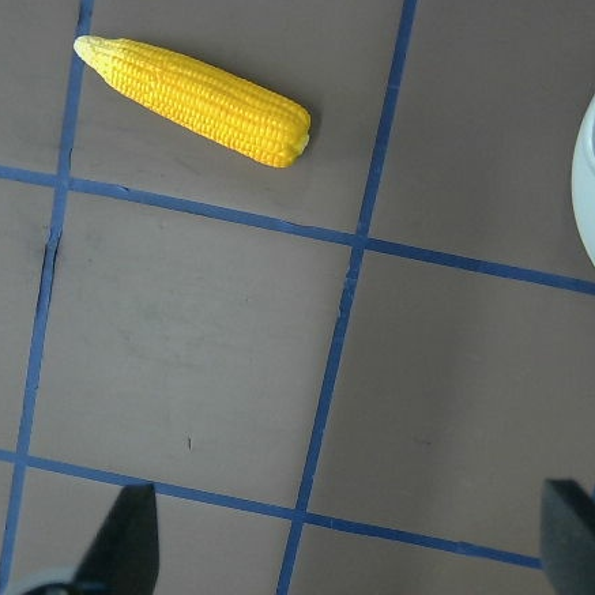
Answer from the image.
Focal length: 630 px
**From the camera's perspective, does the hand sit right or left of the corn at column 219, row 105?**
right

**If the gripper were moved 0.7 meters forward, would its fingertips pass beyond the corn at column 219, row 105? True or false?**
True

